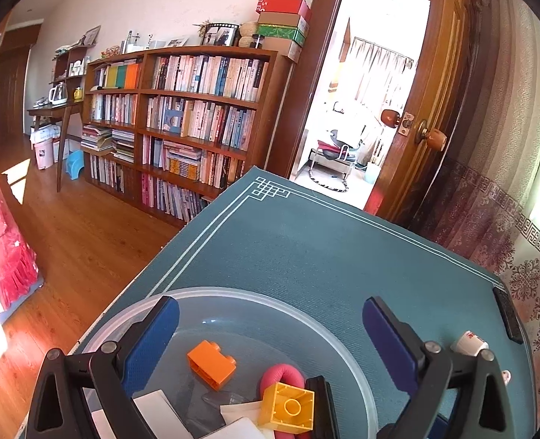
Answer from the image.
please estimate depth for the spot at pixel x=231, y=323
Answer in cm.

17.7cm

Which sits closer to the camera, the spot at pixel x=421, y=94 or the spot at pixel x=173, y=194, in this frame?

The spot at pixel x=421, y=94

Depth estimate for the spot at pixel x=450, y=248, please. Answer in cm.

55.0cm

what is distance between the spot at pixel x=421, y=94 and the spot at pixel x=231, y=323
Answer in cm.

55.6cm

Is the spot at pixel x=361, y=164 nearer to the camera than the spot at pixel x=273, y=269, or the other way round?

The spot at pixel x=273, y=269

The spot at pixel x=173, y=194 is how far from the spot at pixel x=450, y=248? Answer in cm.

142.2cm

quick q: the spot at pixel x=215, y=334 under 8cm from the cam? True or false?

False

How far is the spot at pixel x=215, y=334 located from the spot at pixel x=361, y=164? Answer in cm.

393.1cm

